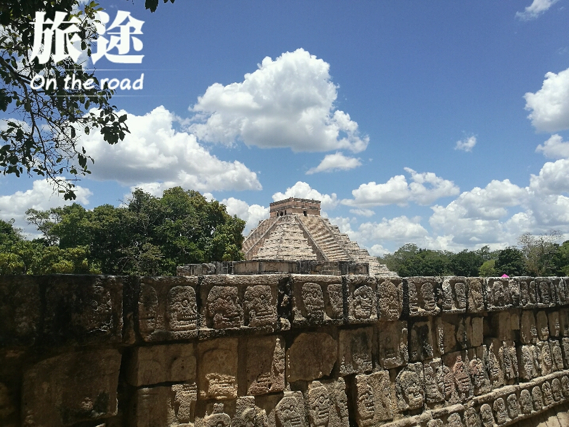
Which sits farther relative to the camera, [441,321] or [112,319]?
[441,321]

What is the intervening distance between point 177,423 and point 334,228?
41.2 m

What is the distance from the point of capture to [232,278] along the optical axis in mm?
3002

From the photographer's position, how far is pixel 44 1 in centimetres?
379

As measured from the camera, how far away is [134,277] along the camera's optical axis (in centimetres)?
262

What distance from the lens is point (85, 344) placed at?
2.44 m

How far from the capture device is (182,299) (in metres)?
2.79

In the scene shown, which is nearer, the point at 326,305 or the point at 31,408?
the point at 31,408

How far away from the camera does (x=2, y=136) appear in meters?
4.20

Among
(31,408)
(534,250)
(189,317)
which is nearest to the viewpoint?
(31,408)

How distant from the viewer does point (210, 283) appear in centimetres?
292

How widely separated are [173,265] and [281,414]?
22.7 metres

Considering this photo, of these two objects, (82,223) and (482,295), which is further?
(82,223)

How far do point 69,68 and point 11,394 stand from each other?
297 centimetres

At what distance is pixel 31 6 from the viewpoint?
3.21 metres

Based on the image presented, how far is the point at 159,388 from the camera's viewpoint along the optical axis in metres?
2.75

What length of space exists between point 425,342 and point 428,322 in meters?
0.19

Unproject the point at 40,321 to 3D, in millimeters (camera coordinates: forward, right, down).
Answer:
(2293, -1216, 538)

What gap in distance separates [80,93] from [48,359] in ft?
8.80

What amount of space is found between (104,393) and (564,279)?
240 inches

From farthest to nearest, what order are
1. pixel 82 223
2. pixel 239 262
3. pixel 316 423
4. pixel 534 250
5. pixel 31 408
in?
pixel 534 250
pixel 82 223
pixel 239 262
pixel 316 423
pixel 31 408

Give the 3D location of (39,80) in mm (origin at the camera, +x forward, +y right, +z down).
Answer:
(4074, -2166, -1170)

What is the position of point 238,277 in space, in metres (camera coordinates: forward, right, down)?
(3.05, -0.30, 0.42)
